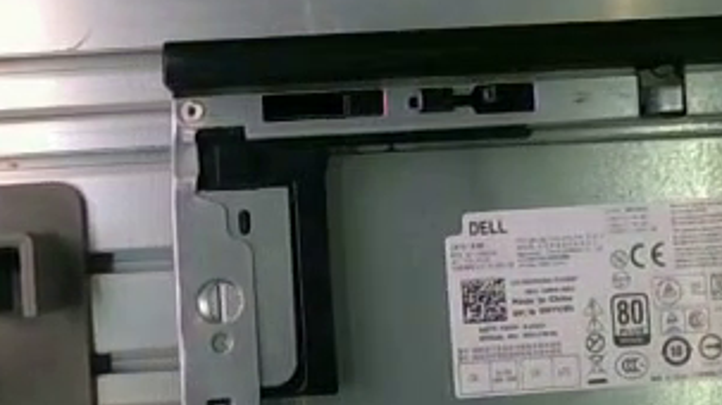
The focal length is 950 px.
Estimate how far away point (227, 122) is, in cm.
20.8
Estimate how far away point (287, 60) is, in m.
0.206
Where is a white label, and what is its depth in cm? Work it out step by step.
Pixel: (656, 291)
Endpoints: (612, 206), (623, 386)
Size in pixels = sqrt((623 - 612)^2 + (386 - 206)^2) = 180 px
Real size ≈ 4.2 cm
Depth = focal length * real size / size in pixels = 950 * 4.2 / 180 = 22.2 cm
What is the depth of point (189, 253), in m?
0.203
